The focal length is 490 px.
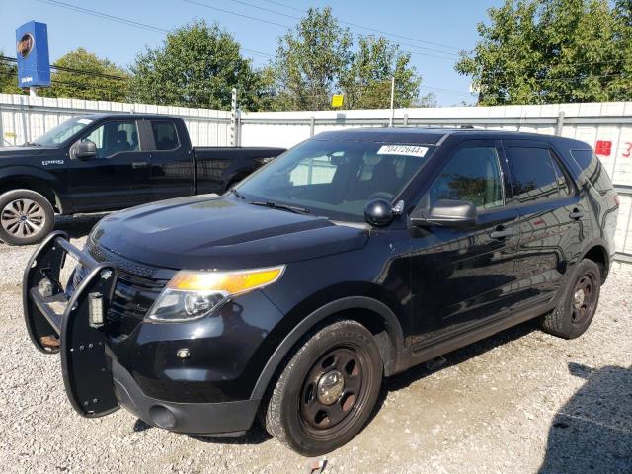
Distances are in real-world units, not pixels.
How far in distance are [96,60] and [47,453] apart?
65.8 meters

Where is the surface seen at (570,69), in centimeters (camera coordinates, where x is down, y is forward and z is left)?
(-715, 2103, -1086)

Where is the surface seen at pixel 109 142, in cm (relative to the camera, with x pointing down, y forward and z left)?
(-149, 779, 327)

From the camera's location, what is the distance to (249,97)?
36.4m

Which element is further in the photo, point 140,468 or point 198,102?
point 198,102

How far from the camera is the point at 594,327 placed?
5.01 metres

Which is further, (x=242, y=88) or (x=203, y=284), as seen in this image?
(x=242, y=88)

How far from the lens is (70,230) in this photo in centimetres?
843

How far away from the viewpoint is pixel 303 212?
310 centimetres

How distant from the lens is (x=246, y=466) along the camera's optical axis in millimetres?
2684

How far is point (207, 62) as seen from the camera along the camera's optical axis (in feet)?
115

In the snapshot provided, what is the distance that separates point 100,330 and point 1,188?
5.94 metres

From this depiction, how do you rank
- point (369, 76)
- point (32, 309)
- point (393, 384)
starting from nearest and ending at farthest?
point (32, 309) → point (393, 384) → point (369, 76)

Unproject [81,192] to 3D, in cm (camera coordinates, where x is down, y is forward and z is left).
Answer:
(-69, 751, 358)

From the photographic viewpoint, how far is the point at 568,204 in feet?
13.7

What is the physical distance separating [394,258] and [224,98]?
34085mm

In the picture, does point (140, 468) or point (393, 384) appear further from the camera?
point (393, 384)

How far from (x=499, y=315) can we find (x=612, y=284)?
379 cm

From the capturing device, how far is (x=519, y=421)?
325 cm

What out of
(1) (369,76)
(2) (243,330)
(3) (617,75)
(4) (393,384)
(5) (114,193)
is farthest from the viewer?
(1) (369,76)

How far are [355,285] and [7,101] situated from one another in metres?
12.6

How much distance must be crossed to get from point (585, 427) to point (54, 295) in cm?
346

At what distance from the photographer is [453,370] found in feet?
12.8
